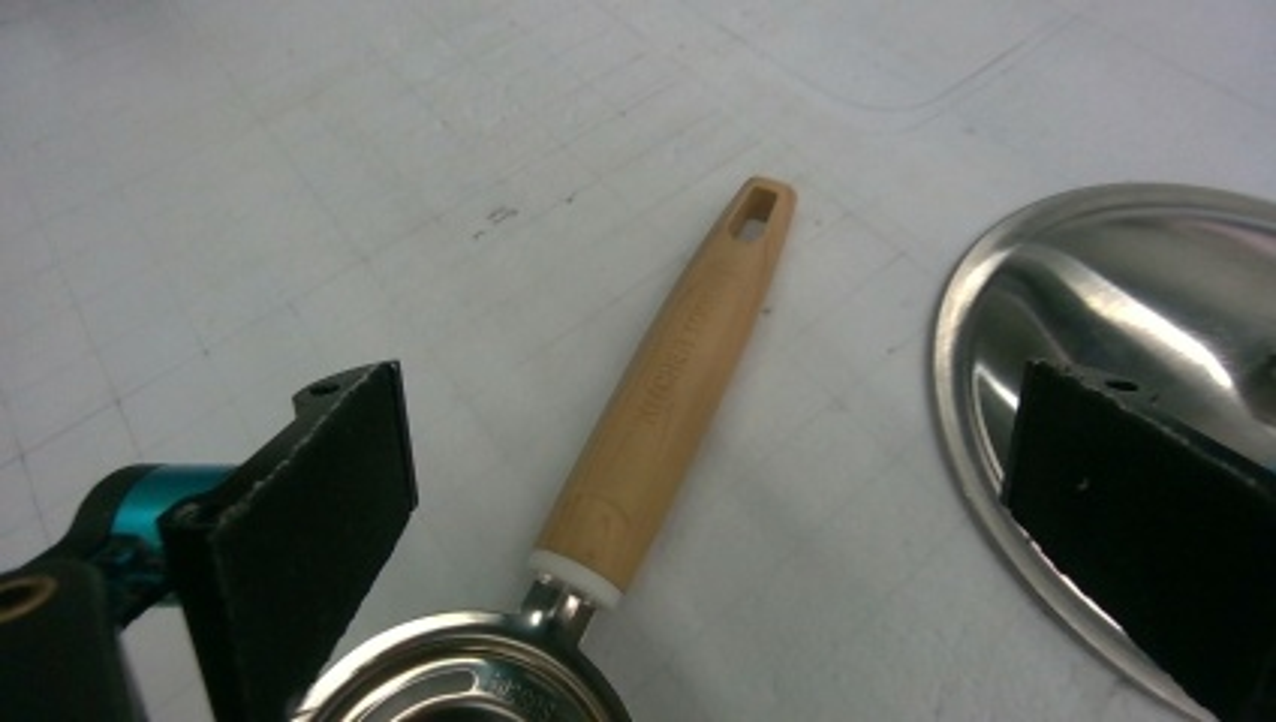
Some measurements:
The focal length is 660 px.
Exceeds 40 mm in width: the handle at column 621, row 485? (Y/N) N
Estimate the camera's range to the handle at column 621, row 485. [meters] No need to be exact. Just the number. 0.13
